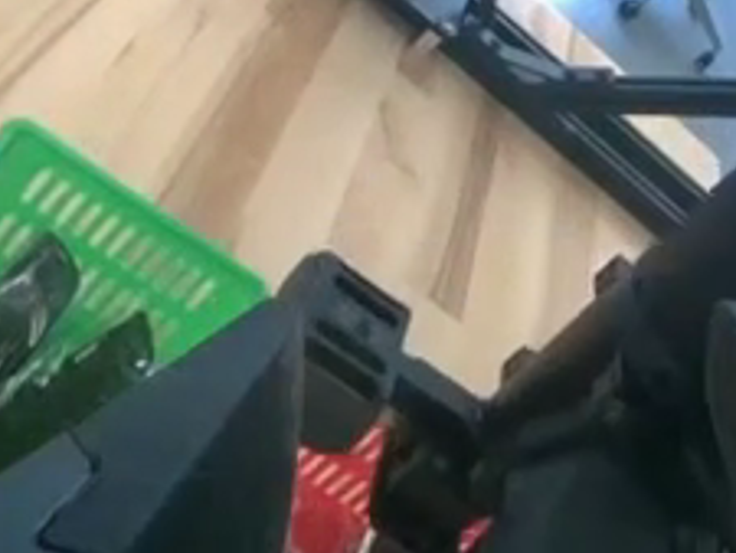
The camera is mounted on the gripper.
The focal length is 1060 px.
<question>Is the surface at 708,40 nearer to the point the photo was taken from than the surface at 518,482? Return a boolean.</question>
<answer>false</answer>
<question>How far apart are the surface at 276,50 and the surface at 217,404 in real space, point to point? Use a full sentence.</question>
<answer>The vector from the surface at 276,50 to the surface at 217,404 has a length of 51.9 cm.</answer>
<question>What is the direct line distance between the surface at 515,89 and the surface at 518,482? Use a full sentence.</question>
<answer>The distance from the surface at 515,89 to the surface at 518,482 is 48.6 cm.</answer>
